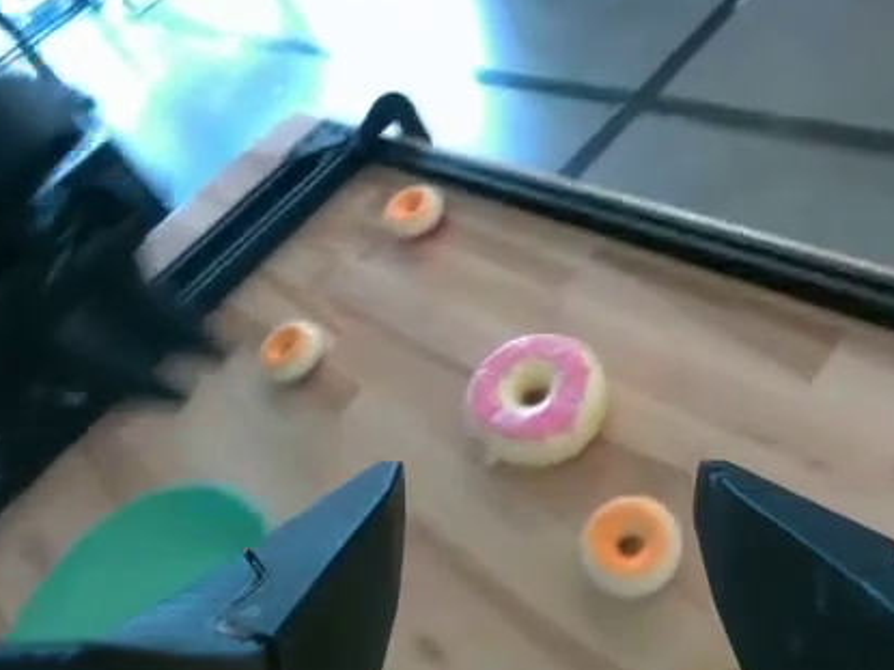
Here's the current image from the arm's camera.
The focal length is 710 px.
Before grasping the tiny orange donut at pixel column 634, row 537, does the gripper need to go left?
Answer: No
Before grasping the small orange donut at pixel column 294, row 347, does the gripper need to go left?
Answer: Yes
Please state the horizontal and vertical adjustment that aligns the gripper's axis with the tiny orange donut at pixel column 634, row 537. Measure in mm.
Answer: Right by 54 millimeters, down by 133 millimeters
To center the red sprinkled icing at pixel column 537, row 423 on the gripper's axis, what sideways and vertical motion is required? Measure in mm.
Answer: Right by 10 millimeters, down by 99 millimeters
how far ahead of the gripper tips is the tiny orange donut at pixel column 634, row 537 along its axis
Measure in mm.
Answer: 193 millimeters
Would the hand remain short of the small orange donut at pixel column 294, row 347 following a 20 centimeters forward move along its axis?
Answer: Yes
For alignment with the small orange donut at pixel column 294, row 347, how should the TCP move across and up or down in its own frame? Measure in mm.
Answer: Left by 158 millimeters, down by 100 millimeters
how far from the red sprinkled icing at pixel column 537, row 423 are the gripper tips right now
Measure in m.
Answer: 0.270 meters
